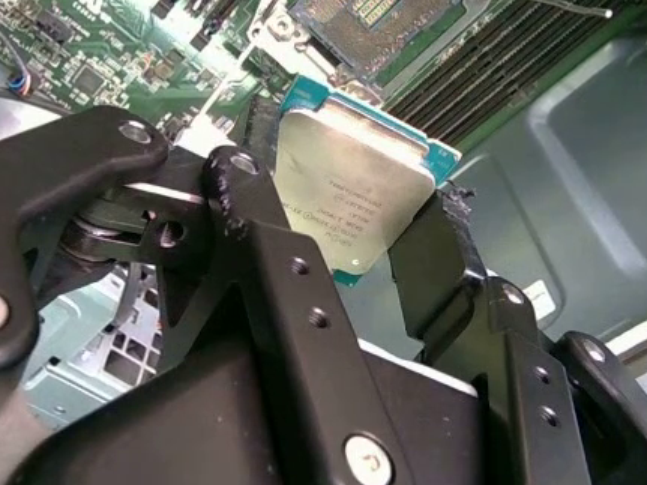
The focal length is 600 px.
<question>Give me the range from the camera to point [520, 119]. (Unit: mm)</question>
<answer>Maybe 291mm.</answer>
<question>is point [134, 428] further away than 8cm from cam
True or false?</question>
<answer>False</answer>
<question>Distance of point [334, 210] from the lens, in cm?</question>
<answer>15.0cm, roughly.</answer>
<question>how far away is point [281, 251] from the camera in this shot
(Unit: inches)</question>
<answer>Its depth is about 3.5in.</answer>
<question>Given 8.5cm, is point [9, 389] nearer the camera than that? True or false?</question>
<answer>True</answer>
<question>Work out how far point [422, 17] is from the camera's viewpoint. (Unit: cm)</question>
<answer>26.1cm, roughly.</answer>
